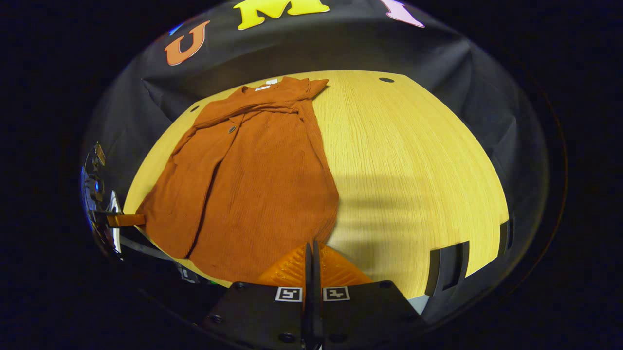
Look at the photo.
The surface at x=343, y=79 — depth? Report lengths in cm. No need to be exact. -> about 42 centimeters
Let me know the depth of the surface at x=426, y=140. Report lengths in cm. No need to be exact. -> about 22 centimeters
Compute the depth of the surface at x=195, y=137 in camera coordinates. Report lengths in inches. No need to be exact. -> about 13 inches
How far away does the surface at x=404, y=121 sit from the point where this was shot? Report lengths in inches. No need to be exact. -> about 10 inches
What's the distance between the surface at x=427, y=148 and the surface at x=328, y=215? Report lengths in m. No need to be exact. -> about 0.21 meters
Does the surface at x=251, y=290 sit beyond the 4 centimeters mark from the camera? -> yes
